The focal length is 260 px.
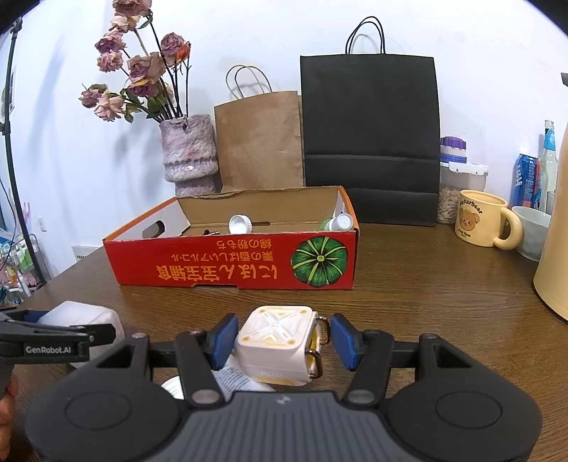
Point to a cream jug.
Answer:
[553,255]

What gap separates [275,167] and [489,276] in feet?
1.455

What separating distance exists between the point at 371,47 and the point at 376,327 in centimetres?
56.4

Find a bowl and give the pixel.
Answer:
(532, 231)

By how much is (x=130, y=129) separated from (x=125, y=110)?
245 mm

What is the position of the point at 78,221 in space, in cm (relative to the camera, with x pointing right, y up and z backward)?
(-94.2, 16.1, -92.2)

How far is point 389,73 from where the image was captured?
1.166ft

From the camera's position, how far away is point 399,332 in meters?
0.219

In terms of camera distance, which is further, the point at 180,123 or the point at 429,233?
the point at 180,123

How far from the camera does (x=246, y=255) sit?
0.920ft

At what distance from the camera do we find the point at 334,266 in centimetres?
27.5

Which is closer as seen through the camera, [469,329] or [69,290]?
[469,329]

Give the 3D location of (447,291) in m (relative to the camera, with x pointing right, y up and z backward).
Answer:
(0.189, -0.040, -0.264)

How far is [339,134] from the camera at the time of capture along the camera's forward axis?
434mm

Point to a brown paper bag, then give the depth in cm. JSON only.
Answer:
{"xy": [258, 142], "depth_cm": 52.2}

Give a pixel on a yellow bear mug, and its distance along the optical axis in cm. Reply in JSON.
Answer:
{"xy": [479, 222], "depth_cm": 34.4}

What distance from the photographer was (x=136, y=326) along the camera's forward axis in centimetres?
25.0

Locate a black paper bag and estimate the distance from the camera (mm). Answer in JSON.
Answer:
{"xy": [369, 142], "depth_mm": 423}

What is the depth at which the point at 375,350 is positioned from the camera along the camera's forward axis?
80 mm

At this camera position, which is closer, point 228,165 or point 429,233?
point 429,233

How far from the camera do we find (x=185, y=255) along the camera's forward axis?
0.951 feet

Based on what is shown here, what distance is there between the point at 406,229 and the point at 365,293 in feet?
0.740
